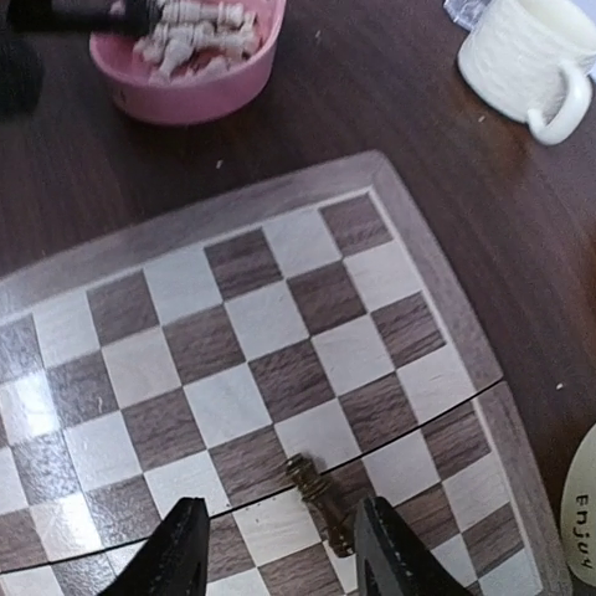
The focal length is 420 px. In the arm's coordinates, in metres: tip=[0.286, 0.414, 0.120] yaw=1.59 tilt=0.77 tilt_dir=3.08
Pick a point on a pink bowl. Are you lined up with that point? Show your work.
Pink bowl: pixel (188, 99)
Spot straight below the gripper: (268, 488)
Offset right in the picture ≈ -0.047 m
Offset up in the picture ≈ 0.209 m
Picture right, in the arm's axes = (cos(yaw), sin(yaw)) = (cos(1.59), sin(1.59)) = (-0.019, 1.000)
Picture up, in the arm's axes = (-sin(yaw), cos(yaw)) = (-1.000, -0.019)
Move = offset right · picture right + offset up · picture up = -0.047 · (-0.019, 1.000) + 0.209 · (-1.000, -0.019) = (-0.208, -0.051) m
New position = tip + move = (0.286, 0.414) + (-0.208, -0.051) = (0.078, 0.363) m
Distance to move = √((-0.208)² + (-0.051)²) = 0.214 m
Lined up (within 0.02 m)? 0.214 ≥ 0.02, so no
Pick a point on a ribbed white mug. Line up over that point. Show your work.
Ribbed white mug: pixel (530, 52)
Spot straight below the gripper: (268, 488)
Offset right in the picture ≈ 0.182 m
Offset up in the picture ≈ 0.252 m
Picture right, in the arm's axes = (cos(yaw), sin(yaw)) = (cos(1.59), sin(1.59)) = (-0.019, 1.000)
Picture up, in the arm's axes = (-sin(yaw), cos(yaw)) = (-1.000, -0.019)
Move = offset right · picture right + offset up · picture up = 0.182 · (-0.019, 1.000) + 0.252 · (-1.000, -0.019) = (-0.255, 0.177) m
New position = tip + move = (0.286, 0.414) + (-0.255, 0.177) = (0.031, 0.591) m
Distance to move = √((-0.255)² + 0.177²) = 0.310 m
Lined up to begin with (within 0.02 m)? 0.310 ≥ 0.02, so no
